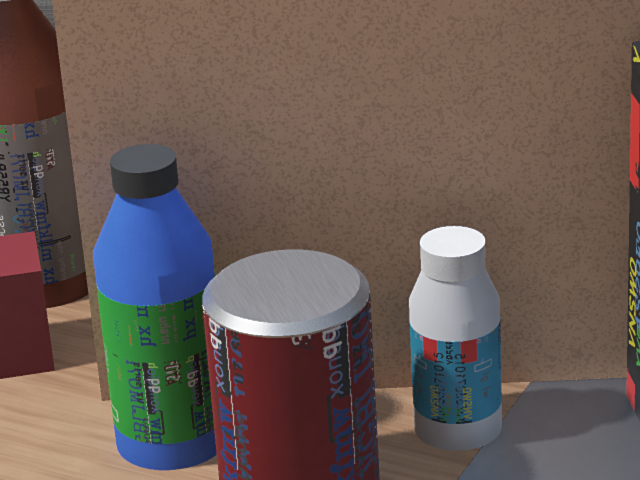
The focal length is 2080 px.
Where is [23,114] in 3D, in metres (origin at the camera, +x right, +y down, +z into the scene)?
(-0.154, -0.065, 1.081)

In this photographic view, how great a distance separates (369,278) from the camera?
1.014 meters

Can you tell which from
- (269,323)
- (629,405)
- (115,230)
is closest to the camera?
(269,323)

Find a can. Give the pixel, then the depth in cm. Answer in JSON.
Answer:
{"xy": [292, 368], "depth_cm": 89.4}

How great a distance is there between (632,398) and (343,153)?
0.186 metres

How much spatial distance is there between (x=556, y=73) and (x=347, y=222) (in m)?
0.124

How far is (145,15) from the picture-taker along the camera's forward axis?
95.0 cm

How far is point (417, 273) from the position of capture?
1.012m

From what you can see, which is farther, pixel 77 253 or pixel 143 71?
pixel 77 253

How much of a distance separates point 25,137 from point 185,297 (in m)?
0.182

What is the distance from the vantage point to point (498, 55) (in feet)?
3.144

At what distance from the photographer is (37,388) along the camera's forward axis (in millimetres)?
1062

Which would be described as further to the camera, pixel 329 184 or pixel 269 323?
pixel 329 184

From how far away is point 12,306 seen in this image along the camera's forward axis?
1.054 metres

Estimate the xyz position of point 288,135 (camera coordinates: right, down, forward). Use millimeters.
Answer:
(-15, -49, 978)

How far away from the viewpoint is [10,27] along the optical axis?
1.074 metres

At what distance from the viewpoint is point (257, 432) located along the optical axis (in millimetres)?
913

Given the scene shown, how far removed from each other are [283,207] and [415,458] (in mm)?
135
